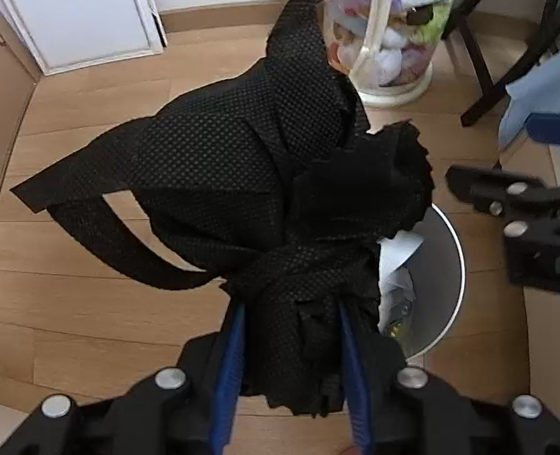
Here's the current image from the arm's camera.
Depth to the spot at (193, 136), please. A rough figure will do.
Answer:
Its depth is about 0.09 meters.
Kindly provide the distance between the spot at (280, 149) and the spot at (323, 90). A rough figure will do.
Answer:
I get 0.02 meters.
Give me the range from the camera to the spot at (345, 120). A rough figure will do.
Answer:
I'd say 0.11 meters.
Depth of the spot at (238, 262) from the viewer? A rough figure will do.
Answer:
0.11 meters, roughly.
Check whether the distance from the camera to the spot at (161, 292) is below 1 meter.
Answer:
Yes
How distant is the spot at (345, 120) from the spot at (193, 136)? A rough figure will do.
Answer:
About 0.04 meters.
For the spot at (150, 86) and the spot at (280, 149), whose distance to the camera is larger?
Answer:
The spot at (150, 86) is further.
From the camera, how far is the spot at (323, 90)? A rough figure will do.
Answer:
Maybe 0.10 meters.
